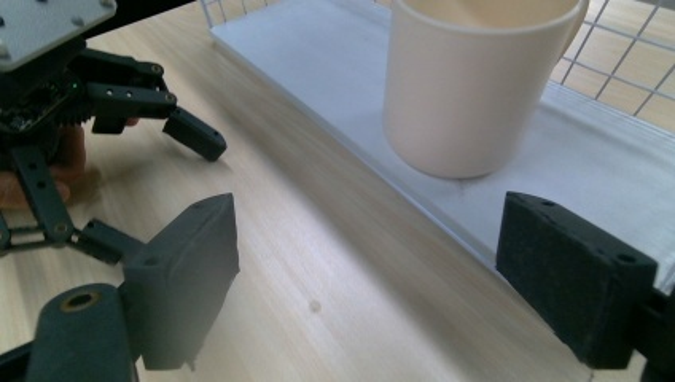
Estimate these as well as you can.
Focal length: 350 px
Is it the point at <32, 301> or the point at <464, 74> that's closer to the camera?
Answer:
the point at <464, 74>
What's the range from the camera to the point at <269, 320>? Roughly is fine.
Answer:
176 mm
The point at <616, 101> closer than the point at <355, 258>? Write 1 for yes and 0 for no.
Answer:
0
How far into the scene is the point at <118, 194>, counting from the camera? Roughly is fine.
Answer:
235 mm
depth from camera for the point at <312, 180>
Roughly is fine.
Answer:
233 mm
